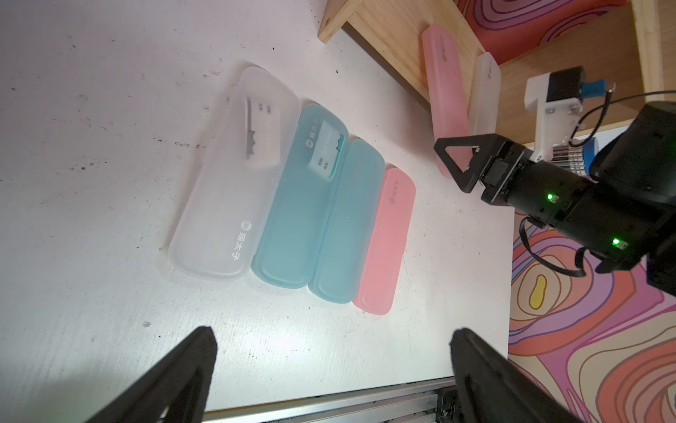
- the pink case @ (x=374, y=298) lateral offset from the gripper axis: Right 52 millimeters.
- fingertip approach distance the pink case @ (x=374, y=298): 194 millimeters.
